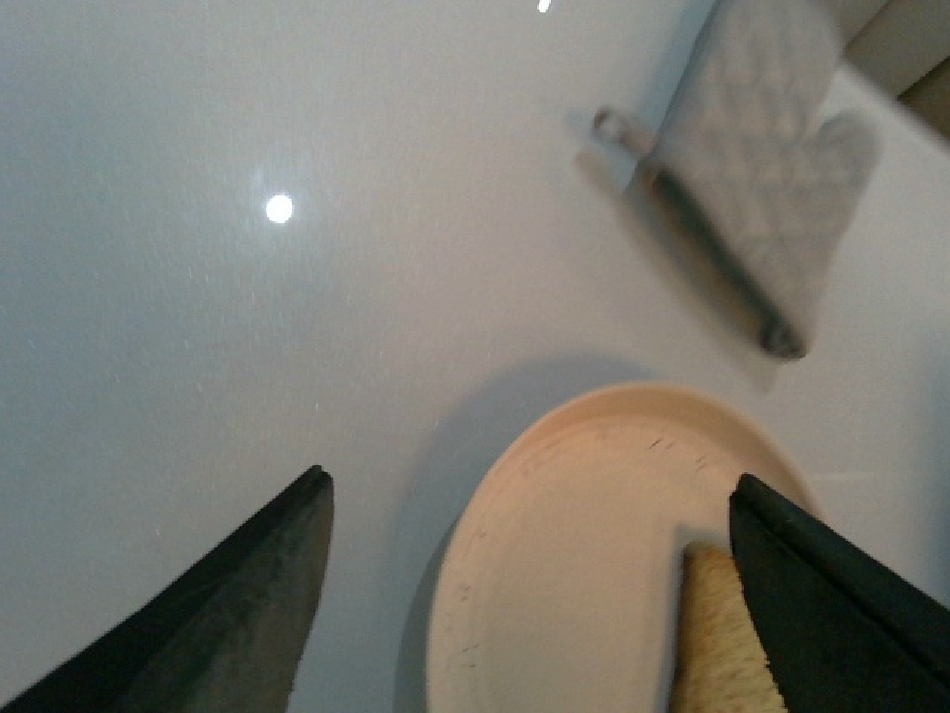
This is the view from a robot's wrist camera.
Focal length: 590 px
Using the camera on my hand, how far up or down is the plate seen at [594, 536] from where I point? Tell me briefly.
Target offset 13.1 cm down.
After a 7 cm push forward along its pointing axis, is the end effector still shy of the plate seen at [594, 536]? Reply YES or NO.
YES
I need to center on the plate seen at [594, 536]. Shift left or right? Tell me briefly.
My answer: right.
